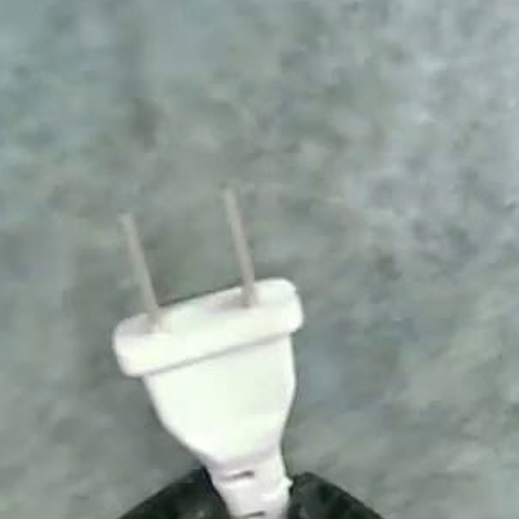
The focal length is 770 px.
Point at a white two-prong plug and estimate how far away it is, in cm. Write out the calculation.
Pixel: (213, 365)
Endpoints: (119, 365), (295, 379)
Size in pixels = sqrt((295 - 119)**2 + (379 - 365)**2) = 177 px
Real size ~ 2.2 cm
Distance = focal length * real size / size in pixels = 770 * 2.2 / 177 = 9.6 cm
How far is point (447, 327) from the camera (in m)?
0.123
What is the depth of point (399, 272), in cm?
11.8
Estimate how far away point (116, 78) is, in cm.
9.7
